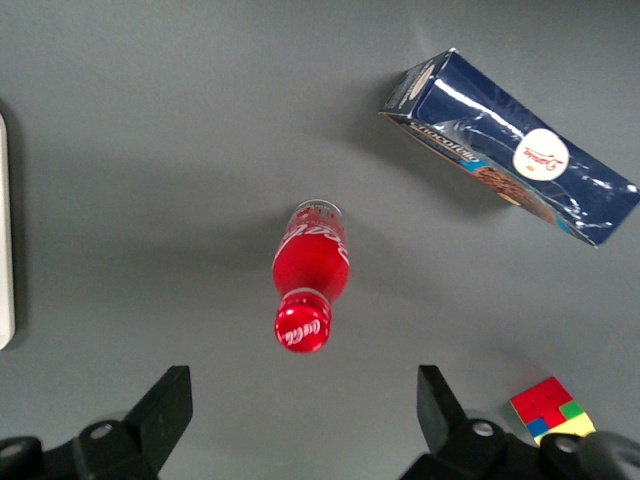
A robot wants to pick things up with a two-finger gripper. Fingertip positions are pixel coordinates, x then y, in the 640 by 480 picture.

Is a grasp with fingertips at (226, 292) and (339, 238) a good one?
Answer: No

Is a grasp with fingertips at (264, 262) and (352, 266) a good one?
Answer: No

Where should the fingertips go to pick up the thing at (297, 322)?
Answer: [[261, 299], [349, 306]]

